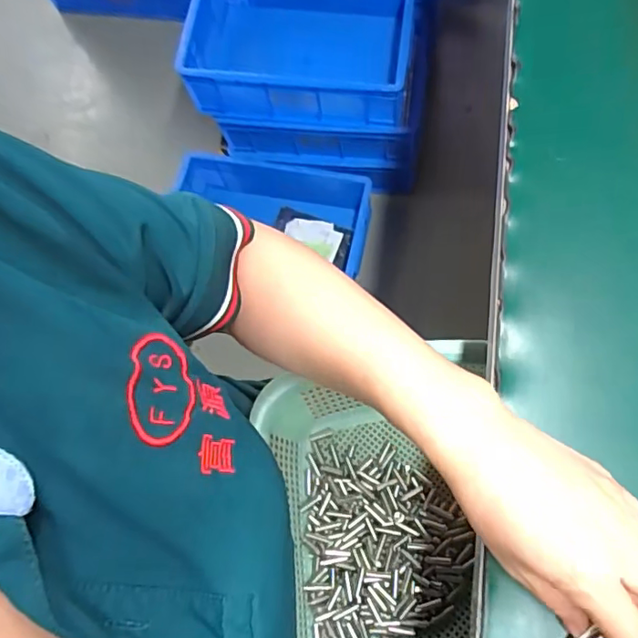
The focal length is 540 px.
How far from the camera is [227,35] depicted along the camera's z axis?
3.797ft

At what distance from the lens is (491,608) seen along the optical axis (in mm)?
270

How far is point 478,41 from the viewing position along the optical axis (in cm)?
137.1

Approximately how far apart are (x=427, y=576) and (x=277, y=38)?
108.7 centimetres

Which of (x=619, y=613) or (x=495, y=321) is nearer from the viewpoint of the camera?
(x=619, y=613)

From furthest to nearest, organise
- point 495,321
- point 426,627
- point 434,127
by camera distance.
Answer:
point 434,127 → point 426,627 → point 495,321

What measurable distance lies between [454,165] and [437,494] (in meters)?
0.87

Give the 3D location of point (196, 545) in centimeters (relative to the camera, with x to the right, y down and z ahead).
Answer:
(-4.9, 9.4, 22.5)

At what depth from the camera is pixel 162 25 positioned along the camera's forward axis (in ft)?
5.09

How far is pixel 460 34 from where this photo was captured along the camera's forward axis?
54.38 inches

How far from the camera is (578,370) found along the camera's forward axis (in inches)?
12.19

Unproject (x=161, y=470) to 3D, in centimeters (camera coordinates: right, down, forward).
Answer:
(-6.2, 6.3, 22.6)

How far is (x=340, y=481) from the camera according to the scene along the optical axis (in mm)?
437

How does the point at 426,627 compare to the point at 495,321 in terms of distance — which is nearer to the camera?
the point at 495,321

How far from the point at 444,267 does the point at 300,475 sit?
2.743 feet

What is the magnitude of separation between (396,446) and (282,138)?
2.776 ft

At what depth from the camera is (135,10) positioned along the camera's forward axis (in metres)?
1.52

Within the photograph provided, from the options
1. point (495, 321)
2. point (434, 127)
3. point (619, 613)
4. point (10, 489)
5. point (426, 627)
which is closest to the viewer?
point (10, 489)

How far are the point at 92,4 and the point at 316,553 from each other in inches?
62.15

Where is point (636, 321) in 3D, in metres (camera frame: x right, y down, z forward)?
(0.205, 0.002, 0.322)

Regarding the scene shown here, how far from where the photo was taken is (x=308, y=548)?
41.8 cm

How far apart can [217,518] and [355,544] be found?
0.693 feet

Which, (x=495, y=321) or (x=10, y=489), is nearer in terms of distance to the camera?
(x=10, y=489)
